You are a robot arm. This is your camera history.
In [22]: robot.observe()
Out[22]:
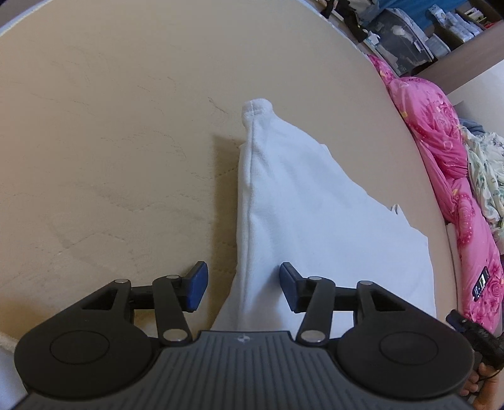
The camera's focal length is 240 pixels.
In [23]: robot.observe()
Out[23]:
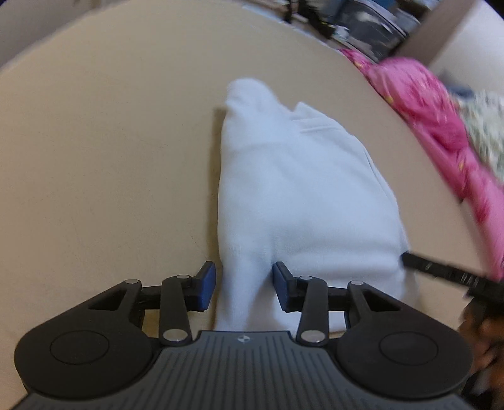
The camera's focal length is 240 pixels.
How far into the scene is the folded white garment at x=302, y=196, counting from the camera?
20.8 cm
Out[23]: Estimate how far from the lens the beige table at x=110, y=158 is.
21.1 cm
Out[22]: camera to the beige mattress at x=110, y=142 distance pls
17.6 cm
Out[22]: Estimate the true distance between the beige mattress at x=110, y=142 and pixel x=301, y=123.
27.0 cm
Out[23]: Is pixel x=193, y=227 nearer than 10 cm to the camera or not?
No
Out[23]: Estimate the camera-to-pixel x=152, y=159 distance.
23.1 cm
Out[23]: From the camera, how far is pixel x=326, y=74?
69.1 cm
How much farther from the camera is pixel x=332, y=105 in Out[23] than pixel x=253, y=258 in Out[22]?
36.8 cm
